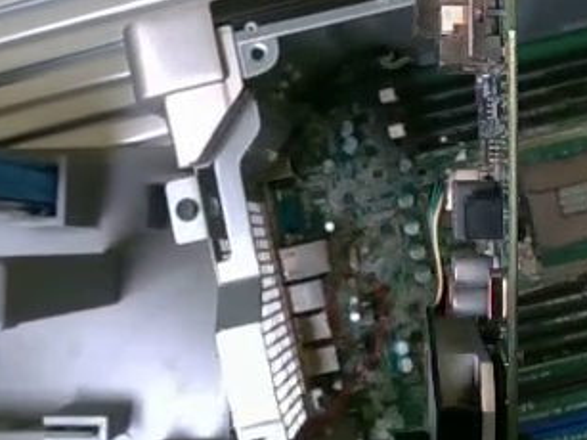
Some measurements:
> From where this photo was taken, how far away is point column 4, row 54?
480 millimeters
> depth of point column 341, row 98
421 millimeters
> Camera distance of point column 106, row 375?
455 millimeters
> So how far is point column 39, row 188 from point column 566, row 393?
298 millimeters
